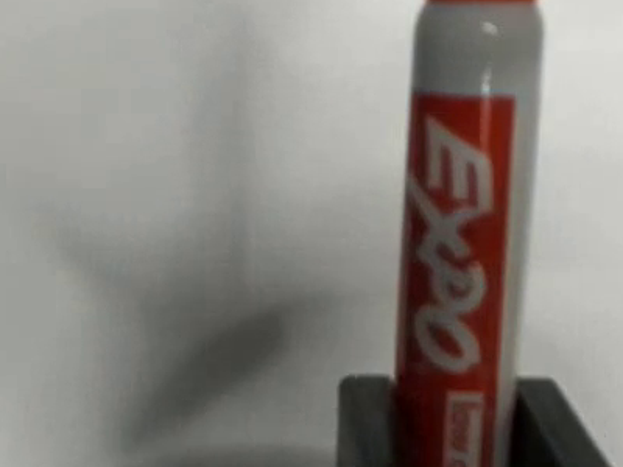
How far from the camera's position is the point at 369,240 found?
28.7 centimetres

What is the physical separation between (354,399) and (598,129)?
15.0 centimetres

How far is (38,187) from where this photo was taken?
278mm

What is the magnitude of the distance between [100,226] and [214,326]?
0.125ft

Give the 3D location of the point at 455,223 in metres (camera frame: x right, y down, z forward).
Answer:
(0.018, -0.001, 0.149)

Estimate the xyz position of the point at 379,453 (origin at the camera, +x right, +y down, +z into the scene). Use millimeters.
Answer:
(8, 28, 141)

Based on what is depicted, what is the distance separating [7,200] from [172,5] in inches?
2.43

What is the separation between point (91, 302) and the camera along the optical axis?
0.285 meters

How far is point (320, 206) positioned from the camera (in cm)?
28.5

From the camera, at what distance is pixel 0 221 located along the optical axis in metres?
0.278

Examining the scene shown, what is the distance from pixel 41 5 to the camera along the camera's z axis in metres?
0.270

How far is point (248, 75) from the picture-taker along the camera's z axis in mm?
277

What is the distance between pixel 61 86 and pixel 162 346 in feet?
0.227

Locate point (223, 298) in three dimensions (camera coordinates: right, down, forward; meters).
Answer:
(-0.022, 0.016, 0.287)

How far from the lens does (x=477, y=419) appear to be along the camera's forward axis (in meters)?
0.155

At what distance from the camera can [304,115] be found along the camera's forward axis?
280 millimetres

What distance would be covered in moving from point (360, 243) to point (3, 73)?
0.096 m
